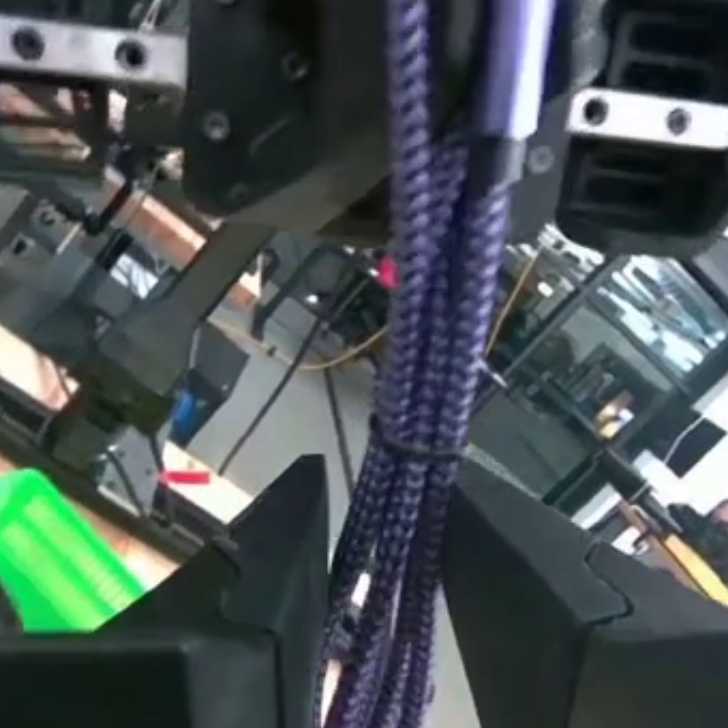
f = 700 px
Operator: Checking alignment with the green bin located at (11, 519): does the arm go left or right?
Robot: left
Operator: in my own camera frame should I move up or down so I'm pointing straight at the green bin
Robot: down
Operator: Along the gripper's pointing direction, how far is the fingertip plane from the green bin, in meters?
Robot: roughly 0.319m
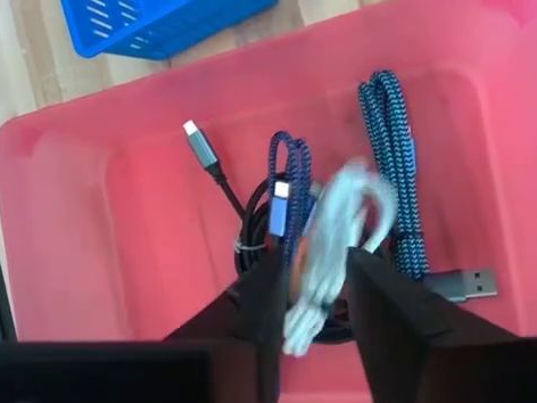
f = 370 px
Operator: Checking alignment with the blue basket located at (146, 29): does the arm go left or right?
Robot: left
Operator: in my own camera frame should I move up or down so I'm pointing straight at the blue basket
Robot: up
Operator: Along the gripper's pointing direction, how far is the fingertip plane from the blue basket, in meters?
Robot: roughly 0.102m
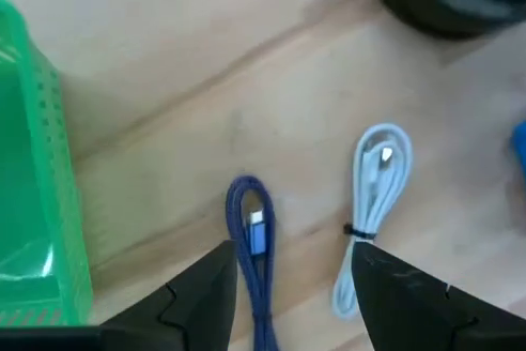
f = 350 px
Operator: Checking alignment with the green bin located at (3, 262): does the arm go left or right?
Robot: left
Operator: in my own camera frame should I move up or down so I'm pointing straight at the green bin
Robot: down
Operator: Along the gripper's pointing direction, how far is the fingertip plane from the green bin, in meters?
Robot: roughly 0.065m
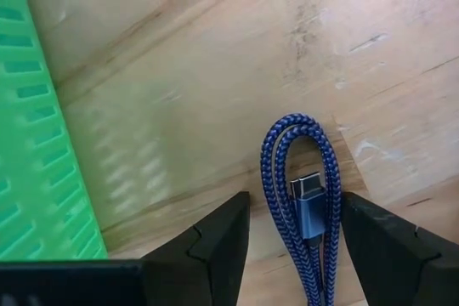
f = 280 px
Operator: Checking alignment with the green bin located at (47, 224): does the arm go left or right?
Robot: left
